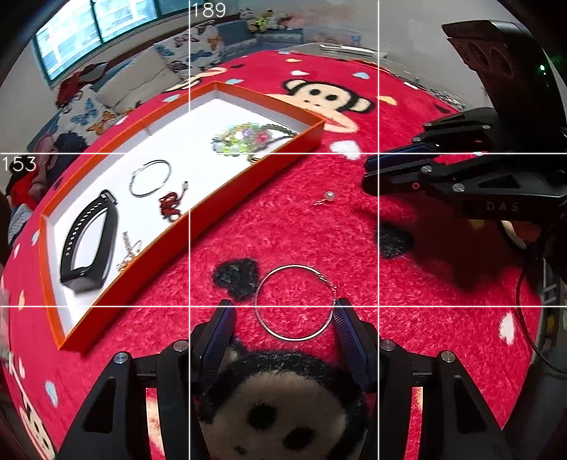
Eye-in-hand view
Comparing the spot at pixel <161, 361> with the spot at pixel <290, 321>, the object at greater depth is the spot at pixel <290, 321>.
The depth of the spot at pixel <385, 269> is five inches.
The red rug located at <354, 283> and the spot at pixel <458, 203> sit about three inches from each other.
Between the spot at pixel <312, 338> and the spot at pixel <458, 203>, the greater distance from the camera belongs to the spot at pixel <312, 338>.
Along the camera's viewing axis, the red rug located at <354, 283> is five inches out.
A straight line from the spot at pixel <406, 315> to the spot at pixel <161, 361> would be six inches long.
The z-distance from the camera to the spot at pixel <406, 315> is five inches.
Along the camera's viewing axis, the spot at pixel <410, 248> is six inches out.
